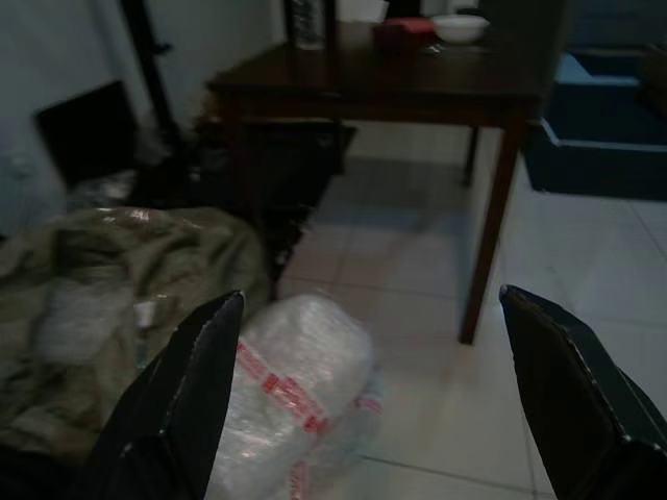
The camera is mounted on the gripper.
### Range to point <304, 397>?
(A) 78.7 centimeters
(B) 147.3 centimeters
(A) 78.7 centimeters

### What distance is point <535, 485> from the camera at?
(A) 132.9 centimeters
(B) 84.8 centimeters
(B) 84.8 centimeters

### how about point <470, 44>, is it farther than 67 centimeters from the camera
(A) Yes
(B) No
(A) Yes

### Taking depth into account, what's the distance between point <388, 480> and point <458, 28>?
(A) 114.7 centimeters
(B) 185.2 centimeters
(C) 71.0 centimeters
(A) 114.7 centimeters

### Does point <199, 340> sit beyond the 5 centimeters mark from the camera?
(A) No
(B) Yes
(B) Yes

### What is the distance between the camera and point <388, 480>?
(A) 179.0 centimeters
(B) 86.1 centimeters
(B) 86.1 centimeters

